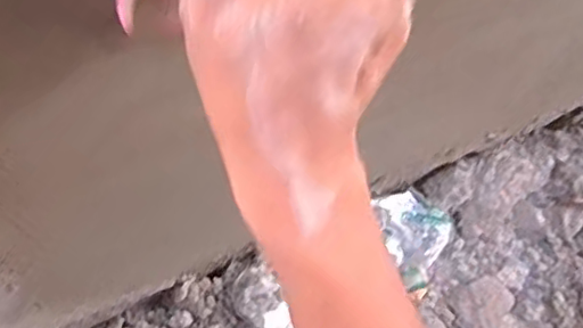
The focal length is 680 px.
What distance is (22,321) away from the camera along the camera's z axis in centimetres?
62.1

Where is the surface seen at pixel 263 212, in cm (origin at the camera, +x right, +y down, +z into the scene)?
(-1.2, 1.8, 26.2)

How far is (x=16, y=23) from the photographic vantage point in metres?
0.282

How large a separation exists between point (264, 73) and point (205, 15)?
0.097ft

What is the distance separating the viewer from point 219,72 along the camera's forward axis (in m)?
0.240

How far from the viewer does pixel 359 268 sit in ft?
0.925

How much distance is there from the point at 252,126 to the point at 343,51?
4.3 cm

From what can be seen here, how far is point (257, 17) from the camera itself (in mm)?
221

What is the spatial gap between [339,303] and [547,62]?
0.460 metres

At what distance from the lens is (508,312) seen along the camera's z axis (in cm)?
81.8

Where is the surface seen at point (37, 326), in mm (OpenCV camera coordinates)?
(-249, 158, 644)

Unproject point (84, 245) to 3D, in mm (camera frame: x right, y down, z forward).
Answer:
(-167, 65, 534)

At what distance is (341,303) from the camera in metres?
0.278

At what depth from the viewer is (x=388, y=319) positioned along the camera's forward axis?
292mm

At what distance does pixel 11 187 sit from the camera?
406 mm
